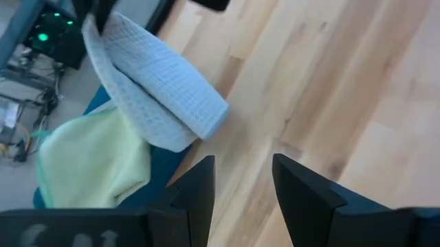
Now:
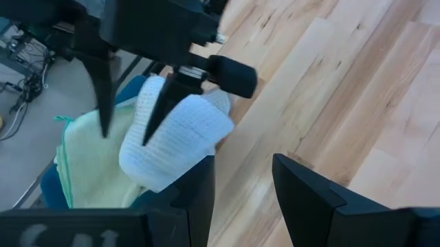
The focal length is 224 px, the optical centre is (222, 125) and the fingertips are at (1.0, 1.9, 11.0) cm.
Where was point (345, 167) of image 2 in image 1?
[338, 148]
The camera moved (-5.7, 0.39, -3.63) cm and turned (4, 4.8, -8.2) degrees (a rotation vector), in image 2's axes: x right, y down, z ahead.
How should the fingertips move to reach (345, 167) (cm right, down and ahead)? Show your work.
In image 1: (338, 148)
Lens distortion: small
Corrected for the turn = (338, 148) rotated by (-4, -4.8, 8.2) degrees = (311, 177)
Parallax in x = 311 - 345 = -34 px
Pixels from centre = 311 - 222 = 89 px
Depth = (focal length * move right - pixels from centre * move ahead) / parallax = (224 * (-5.7) - 89 * (-3.63)) / (-34) = (-1276.8 - (-323.07)) / (-34) = -953.73 / (-34) = 28.1 cm
Right of the camera ~ 15.7 cm
Down from the camera ~ 5.3 cm
Offset = (right, down, depth) - fingertips = (15.7, 5.3, 28.1) - (1.0, 1.9, 11.0) = (14.7, 3.4, 17.1) cm
Is that point where the fingertips would close? no
